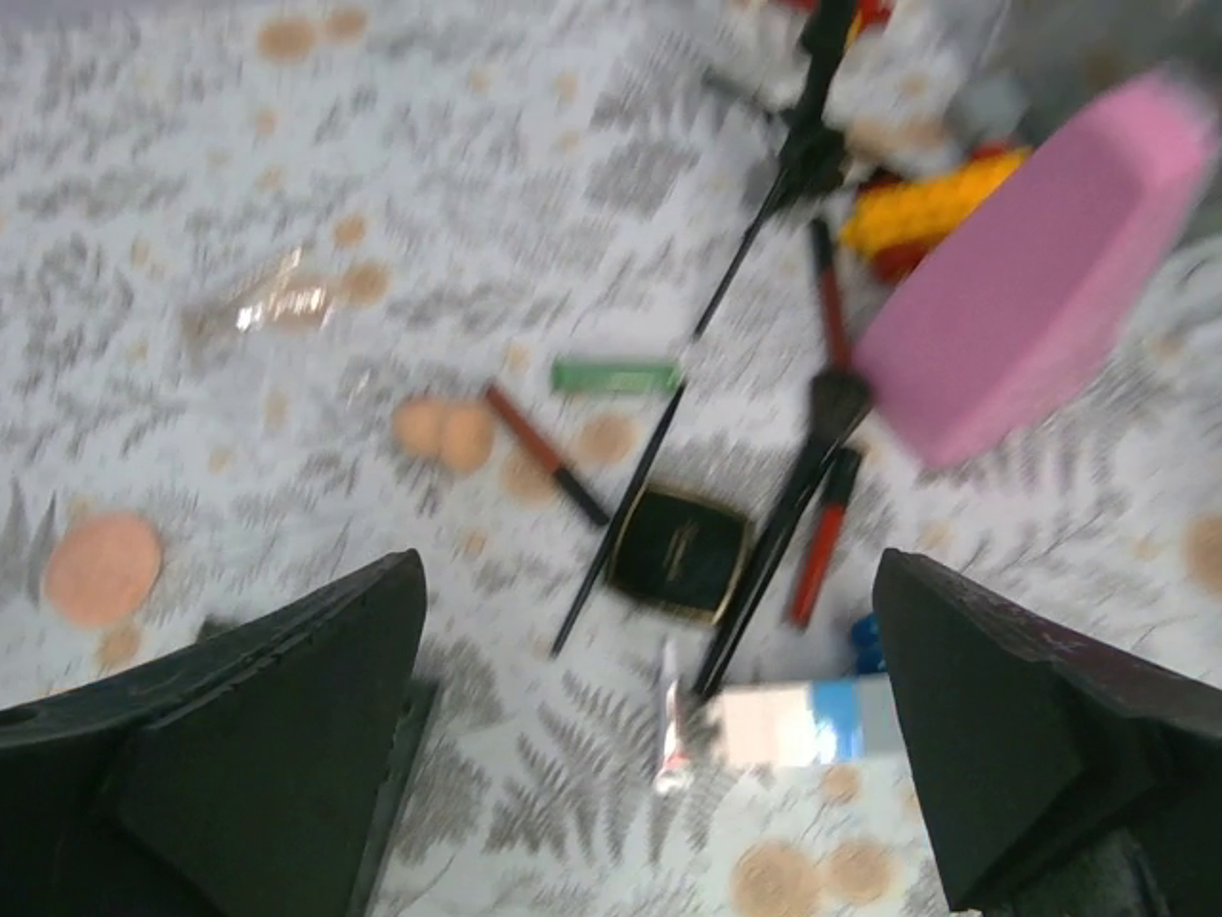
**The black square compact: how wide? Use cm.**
6.4 cm

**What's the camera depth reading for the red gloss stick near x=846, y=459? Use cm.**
43.6 cm

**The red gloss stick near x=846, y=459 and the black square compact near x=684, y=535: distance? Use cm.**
9.7 cm

